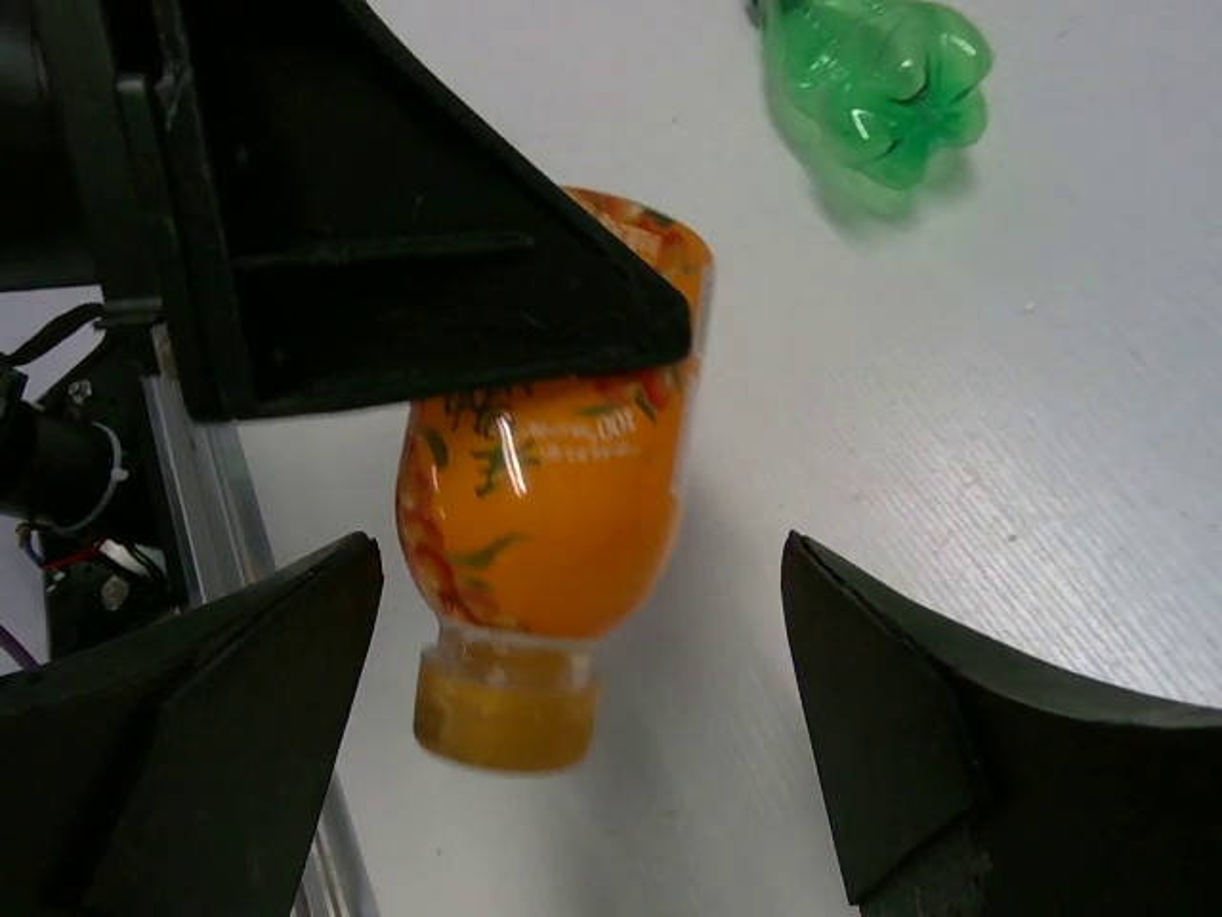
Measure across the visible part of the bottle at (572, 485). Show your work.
True size ~ 5.6 cm
Edges: (401, 457), (678, 503)
Size in pixels = sqrt((678 - 401)**2 + (503 - 457)**2) = 281 px
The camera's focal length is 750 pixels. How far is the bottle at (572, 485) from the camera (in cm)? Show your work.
Depth = focal length * true size / size in pixels = 750 * 5.6 / 281 = 14.9 cm
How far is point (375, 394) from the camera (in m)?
0.123
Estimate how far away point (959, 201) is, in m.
0.304
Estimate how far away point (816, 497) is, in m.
0.291
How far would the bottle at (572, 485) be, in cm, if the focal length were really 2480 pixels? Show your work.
Depth = focal length * true size / size in pixels = 2480 * 5.6 / 281 = 49.4 cm
